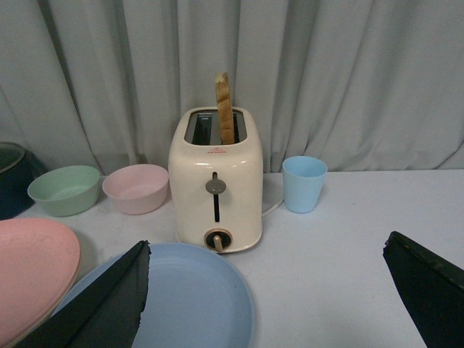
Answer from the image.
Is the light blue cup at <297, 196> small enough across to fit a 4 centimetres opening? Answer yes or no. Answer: no
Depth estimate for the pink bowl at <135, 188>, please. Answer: around 58.1 centimetres
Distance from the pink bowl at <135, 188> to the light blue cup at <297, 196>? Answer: around 31.8 centimetres
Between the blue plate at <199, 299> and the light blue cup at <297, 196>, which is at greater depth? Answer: the light blue cup
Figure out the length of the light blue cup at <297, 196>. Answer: around 10.4 centimetres
